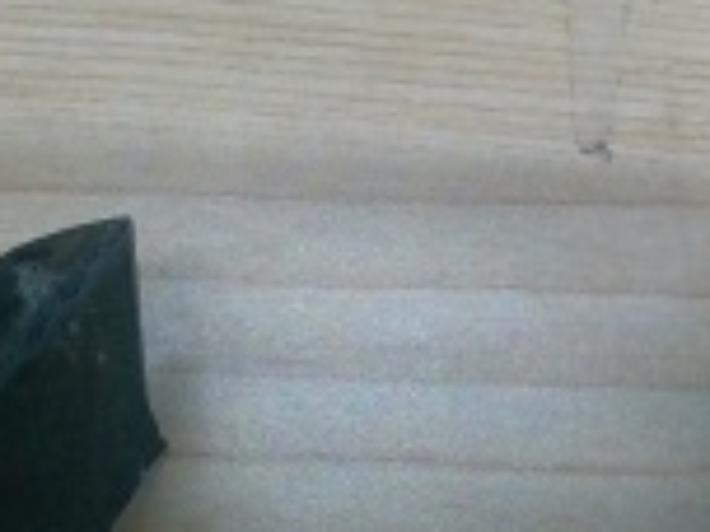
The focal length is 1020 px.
### How do point (x=474, y=455) and point (x=53, y=492) compare, which is closer to the camera?
It looks like point (x=53, y=492) is nearer.

### How far is point (x=175, y=114) from me, looking through this camera?
12.6 cm from the camera.

### From the camera, how far is point (x=282, y=105)?
Maybe 12.6 cm.

### dist point (x=53, y=492) to point (x=632, y=450)?
Best guess: 5.8 cm.

### Which is the more faraway one, point (x=324, y=128) or point (x=632, y=450)?
Point (x=324, y=128) is farther.

### Could you tell me how far apart point (x=282, y=105) and point (x=175, y=114) really are?
The distance is about 1.3 cm.

### Distance between point (x=324, y=128) and point (x=474, y=455) please
They're about 4.4 cm apart.

